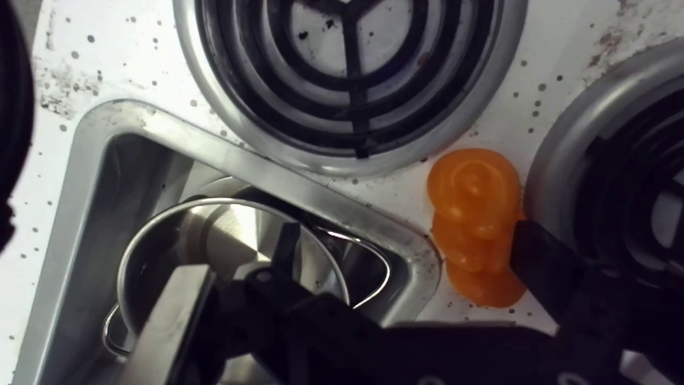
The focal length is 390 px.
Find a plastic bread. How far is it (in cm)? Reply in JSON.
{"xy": [472, 224], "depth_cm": 15.7}
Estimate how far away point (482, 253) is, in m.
0.16
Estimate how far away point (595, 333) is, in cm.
8.4
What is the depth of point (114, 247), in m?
0.22
